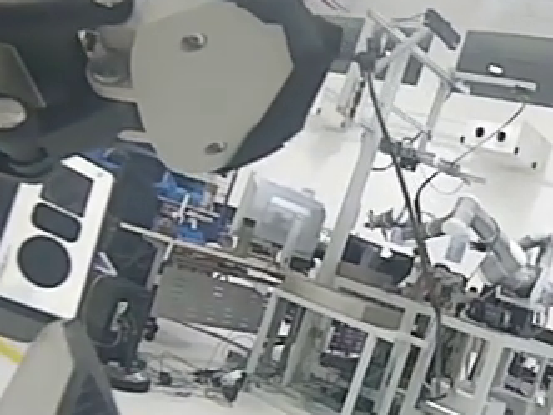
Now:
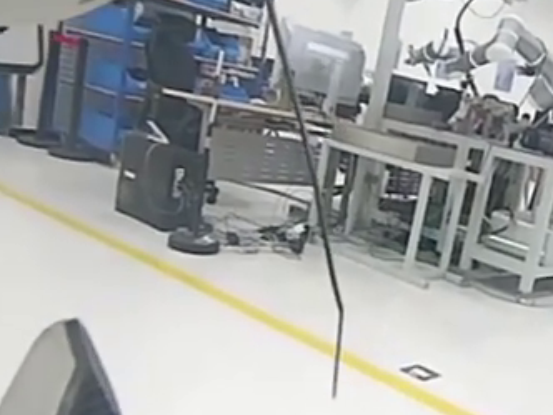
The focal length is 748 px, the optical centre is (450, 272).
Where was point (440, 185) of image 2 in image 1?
[384, 346]
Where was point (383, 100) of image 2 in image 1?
[338, 258]
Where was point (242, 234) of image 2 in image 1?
[175, 374]
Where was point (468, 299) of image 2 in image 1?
out of view
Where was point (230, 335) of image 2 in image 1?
out of view
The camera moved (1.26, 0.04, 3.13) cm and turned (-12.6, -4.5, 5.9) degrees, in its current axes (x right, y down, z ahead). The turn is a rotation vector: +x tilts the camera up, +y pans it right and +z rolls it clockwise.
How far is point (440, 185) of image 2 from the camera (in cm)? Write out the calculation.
Same point in image 1: (384, 346)
Lens distortion: small
With the camera's turn undone = (384, 346) rotated by (12.6, 4.5, -5.9) degrees = (442, 184)
Parallax in x = 442 − 440 = 2 px, too small to triangulate
Estimated depth ≈ 457.3 cm
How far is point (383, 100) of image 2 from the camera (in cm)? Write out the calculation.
Same point in image 1: (338, 258)
Lens distortion: small
With the camera's turn undone = (338, 258) rotated by (12.6, 4.5, -5.9) degrees = (386, 100)
Parallax in x = 386 − 383 = 3 px, too small to triangulate
Estimated depth ≈ 468.4 cm
